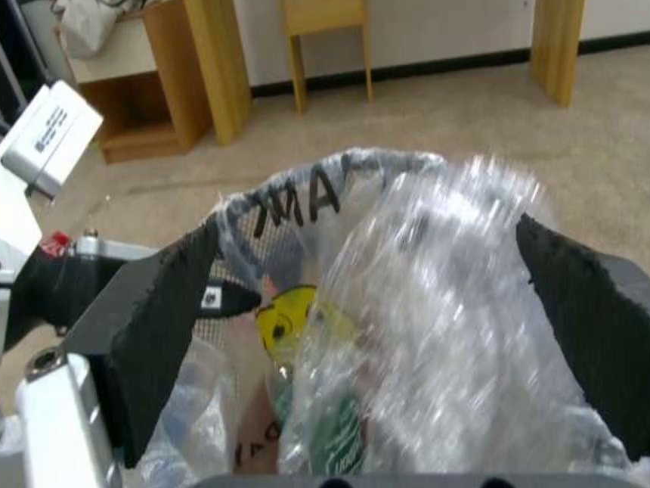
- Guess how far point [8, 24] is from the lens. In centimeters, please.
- Roughly 224.9 cm.
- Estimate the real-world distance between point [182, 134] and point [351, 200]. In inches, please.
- They're about 58.0 in apart.
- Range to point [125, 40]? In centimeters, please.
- Close to 140.4 cm.
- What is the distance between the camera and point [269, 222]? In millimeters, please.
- It's 272 mm away.
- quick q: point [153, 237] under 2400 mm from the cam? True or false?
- true
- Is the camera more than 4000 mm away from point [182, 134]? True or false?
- false
